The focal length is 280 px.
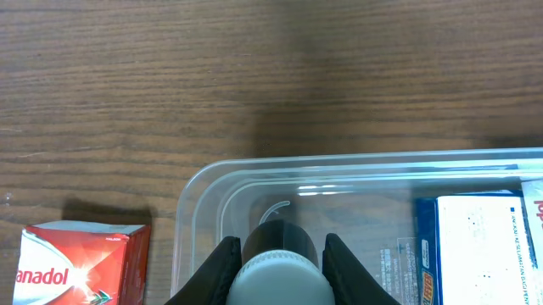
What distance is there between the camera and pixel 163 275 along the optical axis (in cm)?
19.2

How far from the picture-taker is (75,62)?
0.225 meters

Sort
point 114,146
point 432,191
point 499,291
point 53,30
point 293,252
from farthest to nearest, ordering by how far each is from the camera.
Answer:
point 53,30
point 114,146
point 432,191
point 499,291
point 293,252

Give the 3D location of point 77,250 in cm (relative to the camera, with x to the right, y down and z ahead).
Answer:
(-11.8, 5.9, 16.4)

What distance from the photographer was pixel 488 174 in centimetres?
18.7

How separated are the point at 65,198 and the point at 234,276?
0.620 ft

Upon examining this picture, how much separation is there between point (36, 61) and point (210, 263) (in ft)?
0.851

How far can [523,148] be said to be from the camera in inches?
7.47

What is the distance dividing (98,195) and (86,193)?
0.034ft

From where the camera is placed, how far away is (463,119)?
0.199m

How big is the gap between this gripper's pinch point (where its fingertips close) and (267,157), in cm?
11.1

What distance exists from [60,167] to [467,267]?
28.0cm

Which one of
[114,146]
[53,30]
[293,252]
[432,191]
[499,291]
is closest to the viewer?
[293,252]

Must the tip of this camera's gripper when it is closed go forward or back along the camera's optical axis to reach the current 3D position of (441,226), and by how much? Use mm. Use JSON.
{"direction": "forward", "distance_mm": 58}

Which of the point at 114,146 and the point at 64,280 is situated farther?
the point at 114,146

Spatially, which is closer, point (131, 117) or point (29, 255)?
point (29, 255)

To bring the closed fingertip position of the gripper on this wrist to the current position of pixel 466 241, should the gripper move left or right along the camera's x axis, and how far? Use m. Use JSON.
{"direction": "right", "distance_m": 0.107}

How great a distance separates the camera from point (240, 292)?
73mm

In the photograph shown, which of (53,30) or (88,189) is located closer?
(88,189)

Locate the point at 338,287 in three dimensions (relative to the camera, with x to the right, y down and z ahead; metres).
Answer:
(0.017, 0.034, 0.070)

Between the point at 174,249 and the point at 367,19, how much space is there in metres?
0.228

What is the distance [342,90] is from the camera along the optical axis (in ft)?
0.683

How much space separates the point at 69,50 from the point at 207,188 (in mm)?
167

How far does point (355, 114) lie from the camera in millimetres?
204

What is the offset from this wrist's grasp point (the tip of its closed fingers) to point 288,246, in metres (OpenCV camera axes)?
(0.006, -0.005, -0.012)

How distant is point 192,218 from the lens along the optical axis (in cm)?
19.7

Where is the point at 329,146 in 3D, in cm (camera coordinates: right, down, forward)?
(4.1, -0.4, 20.1)
